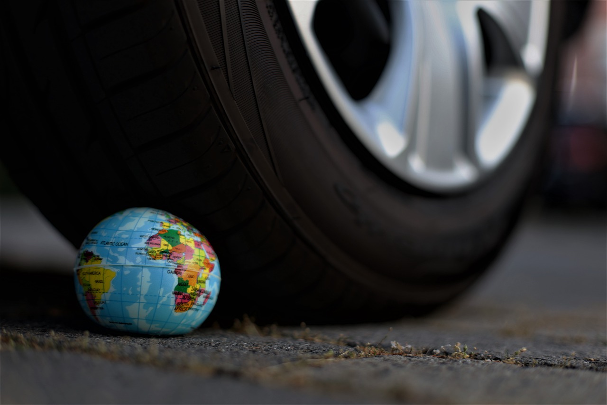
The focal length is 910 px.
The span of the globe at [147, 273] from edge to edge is 0.063m.
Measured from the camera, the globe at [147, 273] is 0.390m away.
